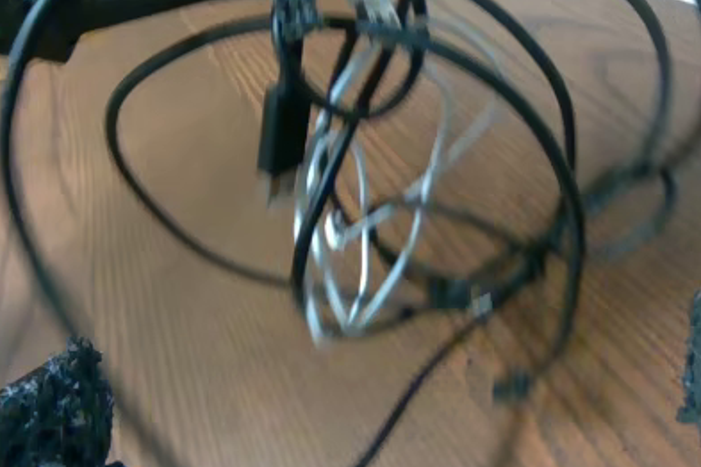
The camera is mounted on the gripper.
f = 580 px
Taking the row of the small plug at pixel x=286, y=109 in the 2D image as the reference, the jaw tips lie below it.
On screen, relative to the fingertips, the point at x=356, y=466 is lower.
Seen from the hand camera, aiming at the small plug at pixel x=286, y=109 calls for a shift up.
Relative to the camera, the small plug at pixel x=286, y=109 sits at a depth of 5.9 inches.
